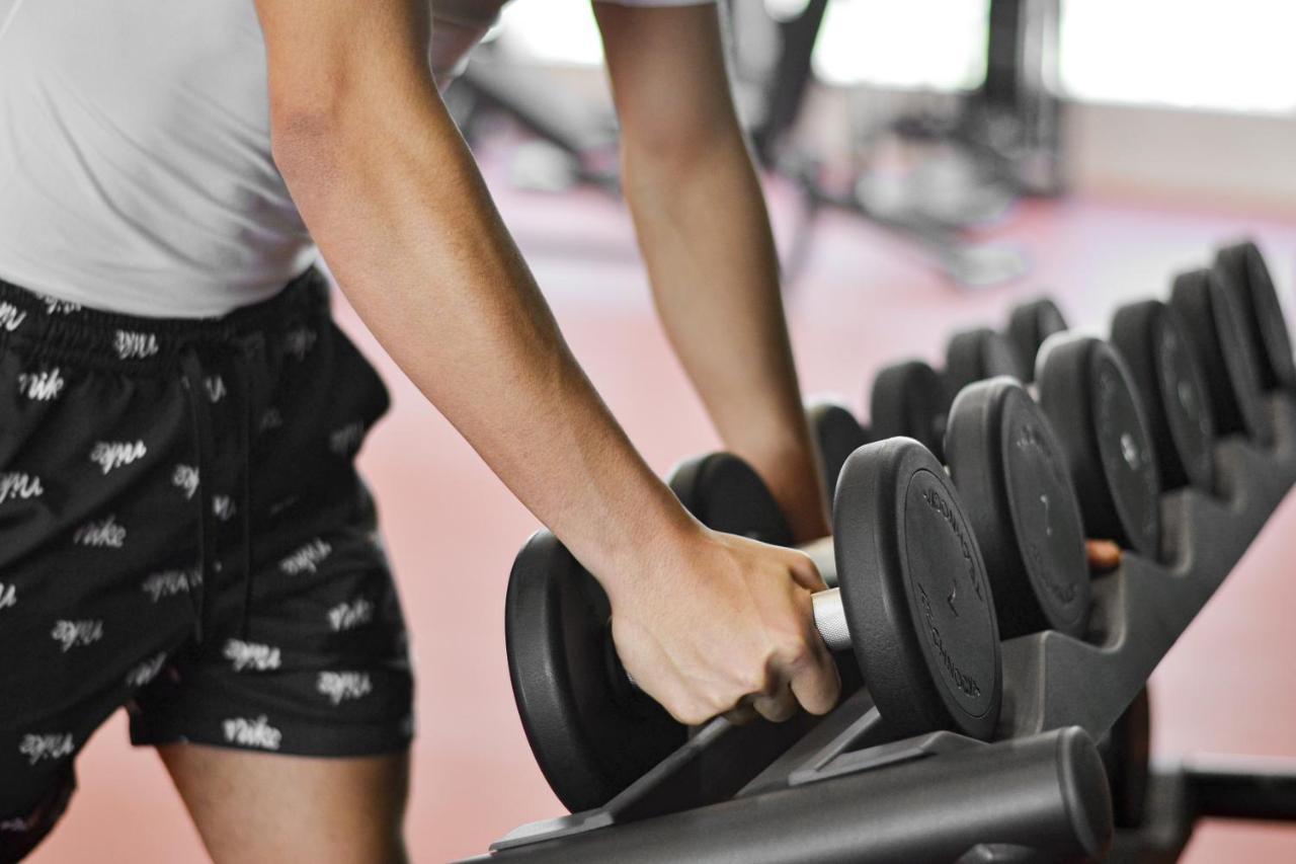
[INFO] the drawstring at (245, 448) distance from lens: 1.34 m
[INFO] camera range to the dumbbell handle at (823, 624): 1.14 m
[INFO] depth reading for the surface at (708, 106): 1.51 m
